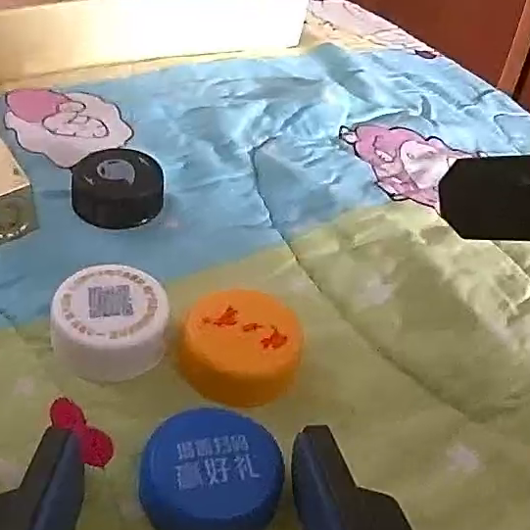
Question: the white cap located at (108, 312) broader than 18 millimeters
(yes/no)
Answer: Yes

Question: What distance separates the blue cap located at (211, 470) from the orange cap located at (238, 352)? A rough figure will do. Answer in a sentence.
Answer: distance from the blue cap located at (211, 470) to the orange cap located at (238, 352) is roughly 33 millimeters

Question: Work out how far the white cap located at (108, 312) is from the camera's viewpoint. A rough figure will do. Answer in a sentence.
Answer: Measured from the camera, the white cap located at (108, 312) is 143 millimeters away.

